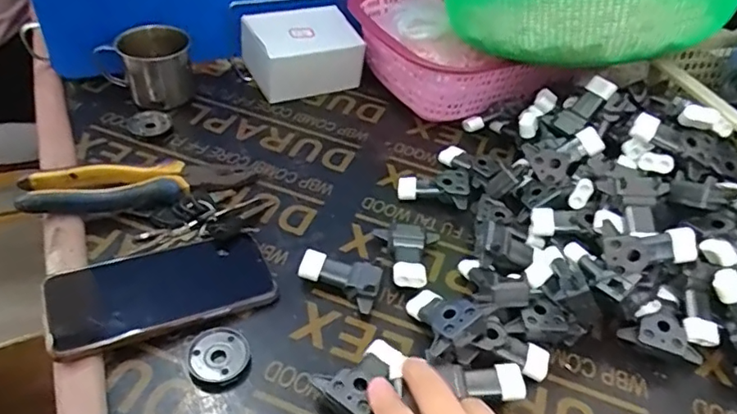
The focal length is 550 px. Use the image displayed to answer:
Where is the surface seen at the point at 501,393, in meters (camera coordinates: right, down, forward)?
(0.091, 0.129, 0.383)

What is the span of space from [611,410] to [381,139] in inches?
13.40

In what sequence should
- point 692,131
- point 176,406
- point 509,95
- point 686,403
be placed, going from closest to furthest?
point 176,406 → point 686,403 → point 692,131 → point 509,95

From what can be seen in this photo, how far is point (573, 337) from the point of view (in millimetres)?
428

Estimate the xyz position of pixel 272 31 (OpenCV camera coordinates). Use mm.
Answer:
(-108, -198, 626)

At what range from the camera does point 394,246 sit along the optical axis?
1.574ft

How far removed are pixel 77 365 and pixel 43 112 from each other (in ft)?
1.103

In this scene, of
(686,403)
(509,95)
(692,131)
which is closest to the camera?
(686,403)

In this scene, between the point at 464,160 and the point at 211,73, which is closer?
the point at 464,160

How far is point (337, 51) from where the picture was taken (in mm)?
633

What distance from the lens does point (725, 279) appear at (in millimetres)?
431

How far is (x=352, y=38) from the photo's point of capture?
64.8cm

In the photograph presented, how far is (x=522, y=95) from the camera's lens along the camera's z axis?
0.654 metres

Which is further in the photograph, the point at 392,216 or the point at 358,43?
the point at 358,43

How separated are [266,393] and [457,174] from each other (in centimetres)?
27.7

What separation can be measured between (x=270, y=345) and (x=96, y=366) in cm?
11.9

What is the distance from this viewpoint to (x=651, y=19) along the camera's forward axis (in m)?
0.538

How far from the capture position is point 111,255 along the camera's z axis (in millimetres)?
452

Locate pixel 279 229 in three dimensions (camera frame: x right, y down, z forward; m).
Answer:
(-0.080, 0.021, 0.497)

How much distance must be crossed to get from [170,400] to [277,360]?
7.7cm

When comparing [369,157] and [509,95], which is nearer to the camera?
[369,157]

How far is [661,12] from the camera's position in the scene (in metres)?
0.532

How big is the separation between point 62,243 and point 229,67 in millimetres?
316
